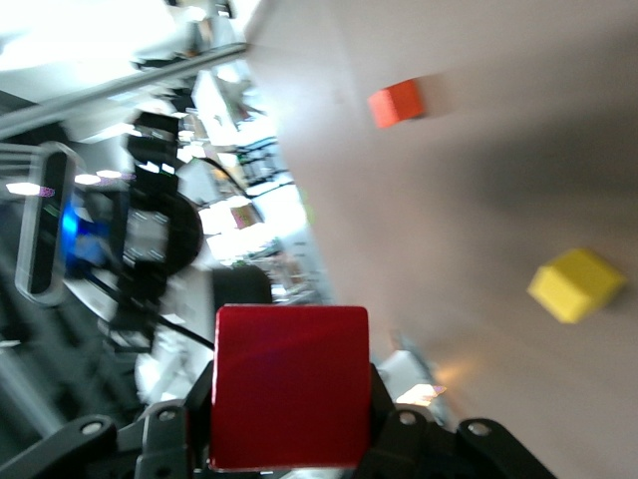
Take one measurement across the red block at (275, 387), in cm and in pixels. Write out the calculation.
Actual size ≈ 4.8 cm
Endpoints: (213, 387), (370, 389)
Size in the image = √((370 − 213)² + (389 − 387)²) = 157 px
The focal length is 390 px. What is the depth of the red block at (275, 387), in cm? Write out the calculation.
Distance = focal length × actual size / size in the image = 390 × 4.8 / 157 = 11.9 cm
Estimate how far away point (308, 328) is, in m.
0.123
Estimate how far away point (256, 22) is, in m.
1.063
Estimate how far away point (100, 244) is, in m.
0.233
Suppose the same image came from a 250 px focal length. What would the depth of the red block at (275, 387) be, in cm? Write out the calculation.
Distance = focal length × actual size / size in the image = 250 × 4.8 / 157 = 7.6 cm
